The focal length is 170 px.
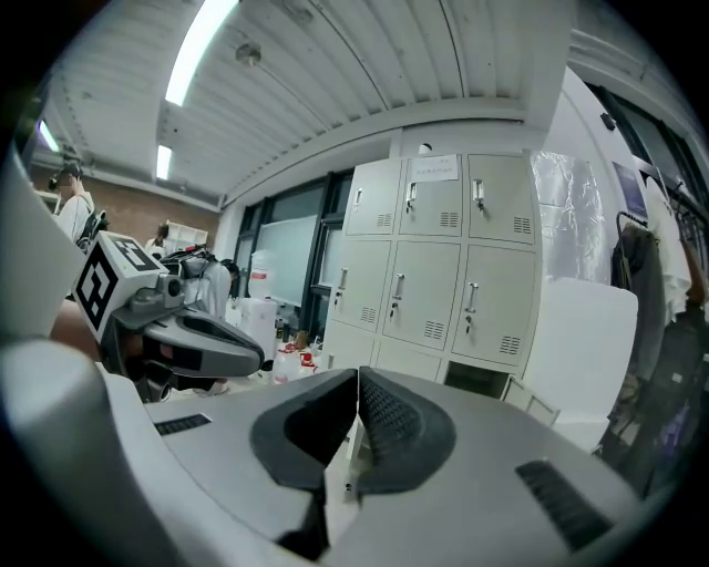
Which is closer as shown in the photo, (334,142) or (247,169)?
(334,142)

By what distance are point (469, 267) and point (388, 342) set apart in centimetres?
46.1

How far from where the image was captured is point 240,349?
0.421ft

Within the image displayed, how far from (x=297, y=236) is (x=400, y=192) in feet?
6.327

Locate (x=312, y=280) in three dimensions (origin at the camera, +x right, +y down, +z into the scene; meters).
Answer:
(-0.549, -0.059, 2.016)

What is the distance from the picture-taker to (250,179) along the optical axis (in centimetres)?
266.5

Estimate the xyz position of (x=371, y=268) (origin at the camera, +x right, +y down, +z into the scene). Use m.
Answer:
(0.066, -0.081, 0.794)

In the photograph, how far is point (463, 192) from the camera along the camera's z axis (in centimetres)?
60.5

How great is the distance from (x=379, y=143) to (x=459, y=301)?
1.772 metres

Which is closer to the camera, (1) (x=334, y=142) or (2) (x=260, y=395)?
(2) (x=260, y=395)

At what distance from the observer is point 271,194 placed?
2.828 metres

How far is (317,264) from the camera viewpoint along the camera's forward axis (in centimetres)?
202.6

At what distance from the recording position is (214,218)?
3.479 meters

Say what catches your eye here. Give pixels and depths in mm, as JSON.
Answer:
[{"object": "lockers", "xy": [432, 260], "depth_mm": 657}]

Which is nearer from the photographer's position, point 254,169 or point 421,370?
point 421,370

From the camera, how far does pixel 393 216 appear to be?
761 mm

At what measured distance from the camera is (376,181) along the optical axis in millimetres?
830

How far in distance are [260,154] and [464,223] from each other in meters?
3.118
